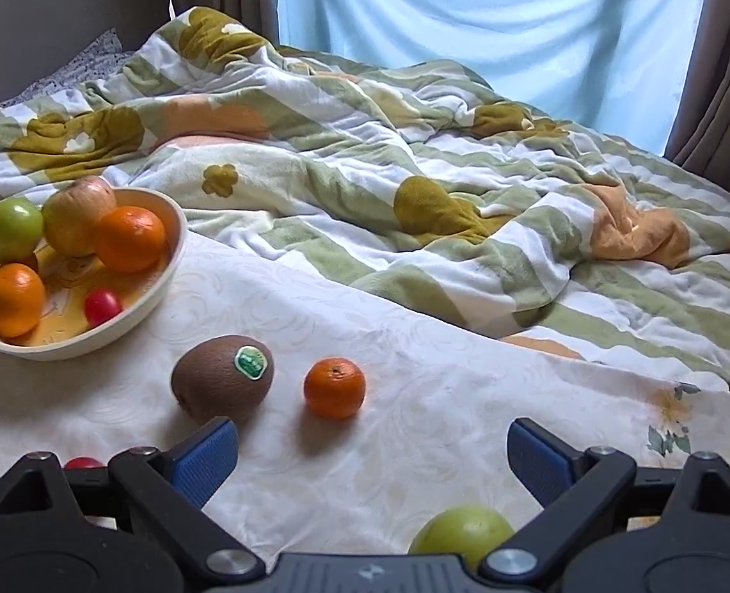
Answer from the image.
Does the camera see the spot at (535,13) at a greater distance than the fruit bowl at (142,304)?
yes

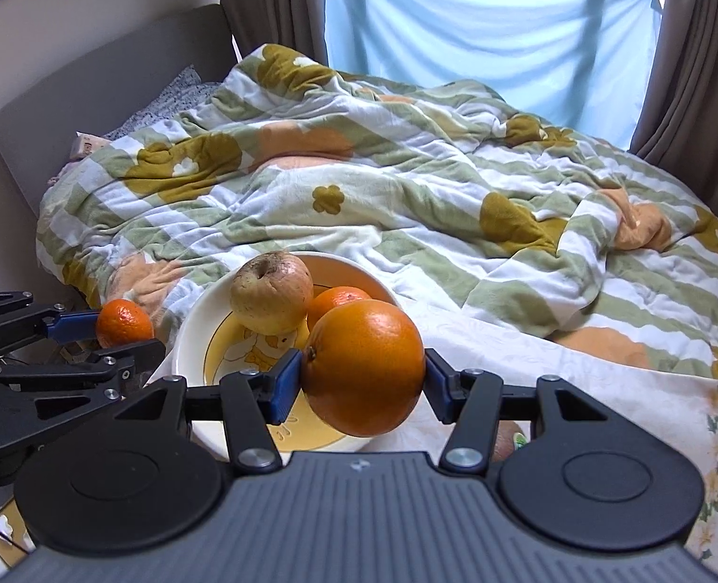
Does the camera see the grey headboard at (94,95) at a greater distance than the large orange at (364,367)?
yes

